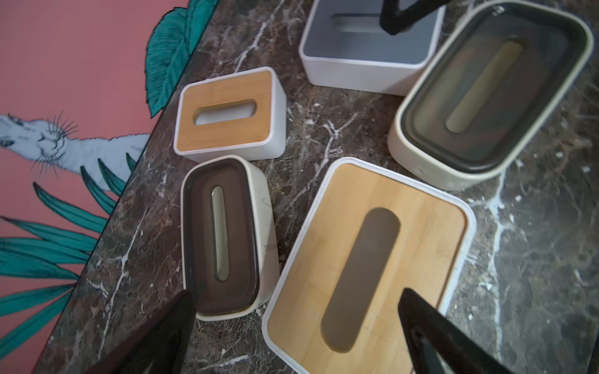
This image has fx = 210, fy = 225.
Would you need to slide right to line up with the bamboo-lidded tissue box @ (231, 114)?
no
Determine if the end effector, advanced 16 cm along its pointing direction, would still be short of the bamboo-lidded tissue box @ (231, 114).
yes
